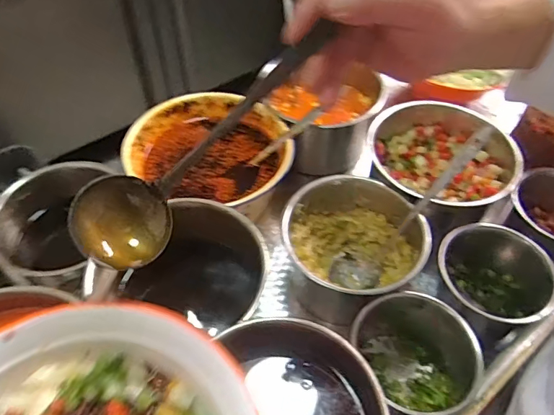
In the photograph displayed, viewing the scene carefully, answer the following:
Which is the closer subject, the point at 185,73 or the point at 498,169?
the point at 498,169

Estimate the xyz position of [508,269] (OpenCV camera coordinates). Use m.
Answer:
(0.274, 0.074, 0.537)

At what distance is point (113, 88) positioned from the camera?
64.33 inches

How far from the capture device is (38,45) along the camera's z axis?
4.604 ft

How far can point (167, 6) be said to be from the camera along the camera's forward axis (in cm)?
154.8

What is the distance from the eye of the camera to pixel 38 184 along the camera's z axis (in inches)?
20.36

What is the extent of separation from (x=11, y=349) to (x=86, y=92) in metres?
1.498

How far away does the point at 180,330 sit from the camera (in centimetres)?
27.8

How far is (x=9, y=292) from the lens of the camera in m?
0.418

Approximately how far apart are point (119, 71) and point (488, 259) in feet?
4.720

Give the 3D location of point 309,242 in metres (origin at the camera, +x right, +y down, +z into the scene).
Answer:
(0.040, 0.043, 0.553)

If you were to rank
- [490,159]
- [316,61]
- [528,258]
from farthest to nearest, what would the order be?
[490,159]
[528,258]
[316,61]

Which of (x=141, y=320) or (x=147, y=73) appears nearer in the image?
(x=141, y=320)

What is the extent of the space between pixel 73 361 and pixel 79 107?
4.961 ft

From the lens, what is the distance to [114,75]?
1.602 metres

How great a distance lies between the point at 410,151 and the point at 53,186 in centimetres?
46.2

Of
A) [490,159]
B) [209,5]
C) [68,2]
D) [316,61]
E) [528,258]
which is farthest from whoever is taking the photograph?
[209,5]

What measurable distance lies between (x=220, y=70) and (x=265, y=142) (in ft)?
4.386

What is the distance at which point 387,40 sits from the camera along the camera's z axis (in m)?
0.255

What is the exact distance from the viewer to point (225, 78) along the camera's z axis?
1.883 m

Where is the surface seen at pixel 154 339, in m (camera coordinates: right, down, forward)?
(-0.077, 0.083, 0.284)

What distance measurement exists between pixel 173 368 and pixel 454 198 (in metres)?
0.441

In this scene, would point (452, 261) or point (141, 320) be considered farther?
point (452, 261)
